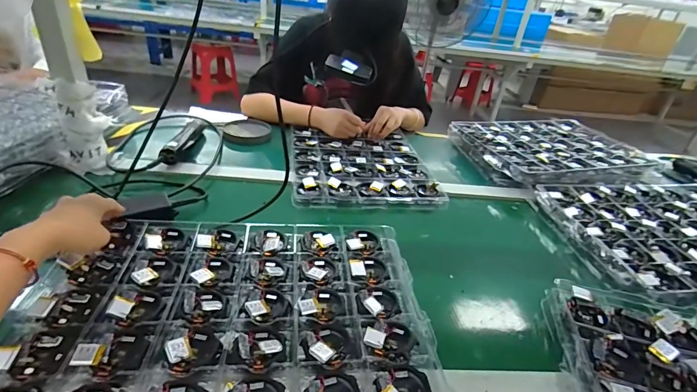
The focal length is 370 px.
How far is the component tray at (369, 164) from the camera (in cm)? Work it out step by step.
Opposite edges: (292, 193), (447, 196)
True size ≈ 35.7 cm
Size in the image = sqrt((447 - 292)^2 + (196 - 193)^2) = 155 px
Depth = focal length * true size / size in the image = 370 * 35.7 / 155 = 85.2 cm
